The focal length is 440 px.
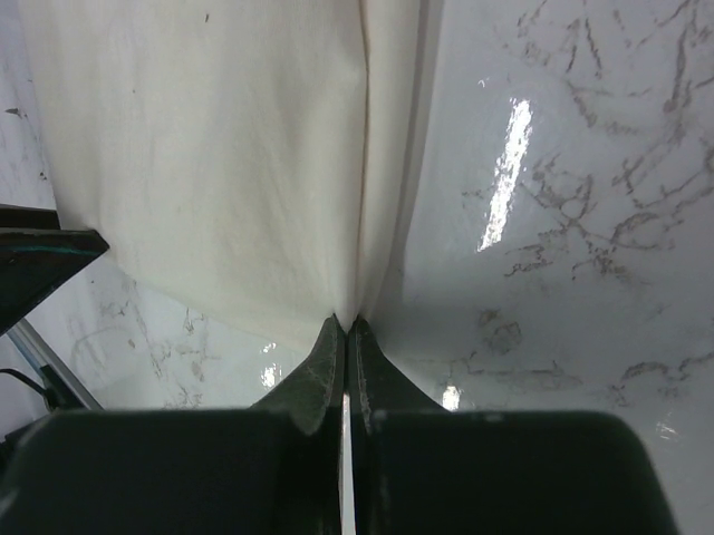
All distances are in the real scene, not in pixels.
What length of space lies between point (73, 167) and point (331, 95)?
19.0 centimetres

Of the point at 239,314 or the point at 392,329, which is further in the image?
the point at 239,314

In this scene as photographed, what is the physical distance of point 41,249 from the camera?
216mm

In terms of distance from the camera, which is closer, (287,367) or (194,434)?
(194,434)

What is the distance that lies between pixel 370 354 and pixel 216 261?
4.11 inches

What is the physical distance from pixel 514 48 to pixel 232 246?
126 mm

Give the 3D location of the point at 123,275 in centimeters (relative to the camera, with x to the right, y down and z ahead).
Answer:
(-15.2, 0.5, 28.4)

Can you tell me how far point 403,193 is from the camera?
12.4cm

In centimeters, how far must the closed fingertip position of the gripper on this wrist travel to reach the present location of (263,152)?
6.8

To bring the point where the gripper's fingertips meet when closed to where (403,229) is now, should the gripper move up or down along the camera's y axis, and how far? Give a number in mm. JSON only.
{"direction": "up", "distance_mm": 32}

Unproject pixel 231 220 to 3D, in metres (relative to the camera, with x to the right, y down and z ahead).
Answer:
(-0.049, -0.019, 0.174)

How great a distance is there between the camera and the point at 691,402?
9.3 cm

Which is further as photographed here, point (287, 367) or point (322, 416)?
point (287, 367)

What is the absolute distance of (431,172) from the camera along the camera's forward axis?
116 mm

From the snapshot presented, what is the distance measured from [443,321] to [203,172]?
11.4 cm

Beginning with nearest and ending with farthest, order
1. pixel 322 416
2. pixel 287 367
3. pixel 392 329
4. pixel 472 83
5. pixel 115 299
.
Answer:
1. pixel 322 416
2. pixel 472 83
3. pixel 392 329
4. pixel 287 367
5. pixel 115 299

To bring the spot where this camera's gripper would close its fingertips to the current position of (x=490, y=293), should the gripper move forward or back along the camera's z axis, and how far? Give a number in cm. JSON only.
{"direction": "back", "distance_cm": 3.3}

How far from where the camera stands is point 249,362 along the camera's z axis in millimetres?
211

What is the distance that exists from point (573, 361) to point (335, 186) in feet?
0.266

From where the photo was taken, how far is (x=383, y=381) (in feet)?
0.298

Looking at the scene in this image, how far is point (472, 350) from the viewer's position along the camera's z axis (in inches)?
4.93

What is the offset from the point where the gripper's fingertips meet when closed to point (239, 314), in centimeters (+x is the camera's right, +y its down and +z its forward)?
(-5.0, 0.0, 4.6)

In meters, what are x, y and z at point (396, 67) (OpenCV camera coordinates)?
(0.011, -0.051, 0.111)

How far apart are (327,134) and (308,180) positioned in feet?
0.057

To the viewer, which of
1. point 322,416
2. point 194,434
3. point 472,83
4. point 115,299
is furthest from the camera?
point 115,299

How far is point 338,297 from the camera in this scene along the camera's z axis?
0.469 feet

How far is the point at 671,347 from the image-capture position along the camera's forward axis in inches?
3.62
